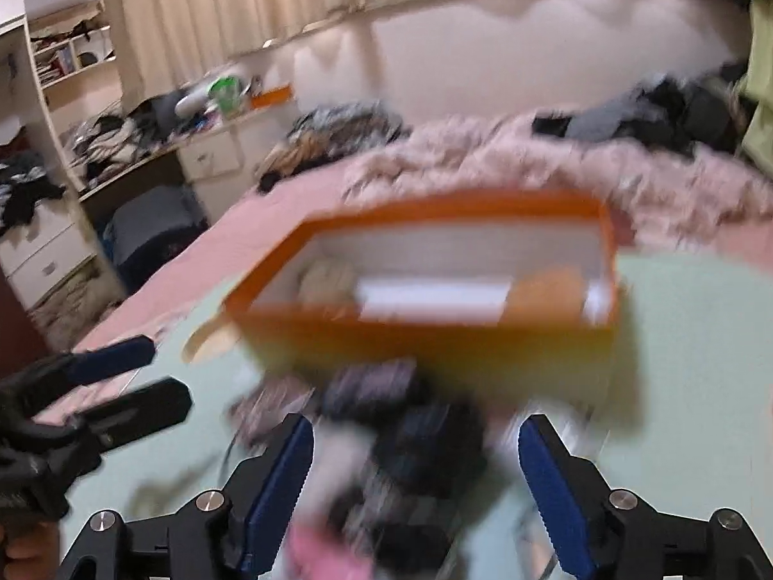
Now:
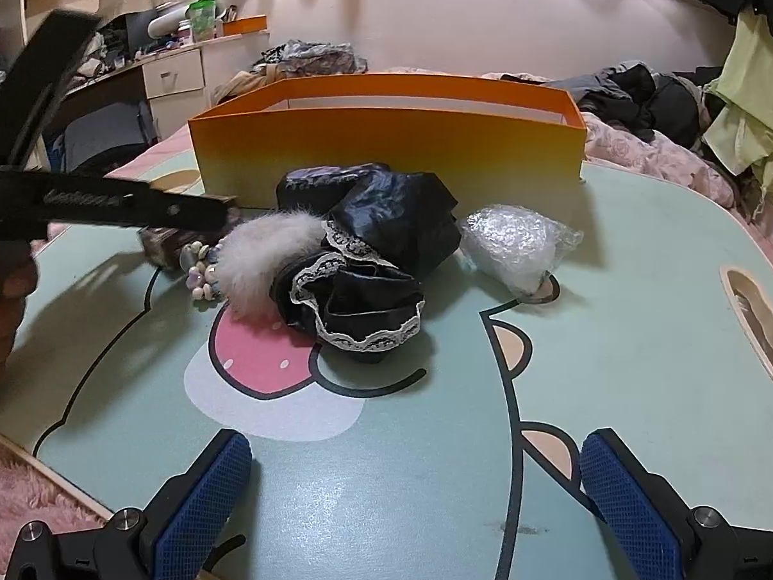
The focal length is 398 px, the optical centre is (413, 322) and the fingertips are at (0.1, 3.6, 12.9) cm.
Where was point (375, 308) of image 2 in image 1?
[413, 558]
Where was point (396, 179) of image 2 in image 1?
[426, 416]
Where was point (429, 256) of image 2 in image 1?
[462, 491]
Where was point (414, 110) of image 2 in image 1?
[447, 325]
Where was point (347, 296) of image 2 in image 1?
[390, 542]
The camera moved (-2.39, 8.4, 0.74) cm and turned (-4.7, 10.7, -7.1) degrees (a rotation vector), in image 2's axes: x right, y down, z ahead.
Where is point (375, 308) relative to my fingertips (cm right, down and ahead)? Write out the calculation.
Match in image 1: (413, 558)
Lens distortion: too large to triangulate
Estimated depth ≈ 13.4 cm
Right of the camera = (x − centre x) × depth ÷ focal length = (375 − 413) × 13.4 ÷ 398 = -1.3 cm
Down from the camera = (y − centre y) × depth ÷ focal length = (308 − 322) × 13.4 ÷ 398 = -0.5 cm
From the fingertips = (right, down, depth) − fingertips = (-1.3, -0.5, 13.4) − (0.1, 3.6, 12.9) = (-1.4, -4.1, 0.5) cm
Between the fingers? no
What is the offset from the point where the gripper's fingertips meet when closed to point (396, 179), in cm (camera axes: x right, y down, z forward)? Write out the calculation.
Match in image 1: (426, 416)
Lens distortion: small
With the camera's turn undone = (426, 416) rotated by (4.7, -10.7, 7.1) degrees = (342, 379)
Shift in y = 379 − 179 = 200 px
Pixels from centre = 379 − 322 = 57 px
Depth = (focal length × move down − pixels from centre × move ahead) ÷ shift = (398 × 8.4 − 57 × 0.74) ÷ 200 = (3343.2 − 42.18) ÷ 200 = 3301.02 ÷ 200 = 16.5 cm
Right of the camera ≈ -0.7 cm
Down from the camera ≈ -6.2 cm
From the fingertips = (right, down, depth) − fingertips = (-0.7, -6.2, 16.5) − (0.1, 3.6, 12.9) = (-0.8, -9.8, 3.6) cm
Between the fingers? no
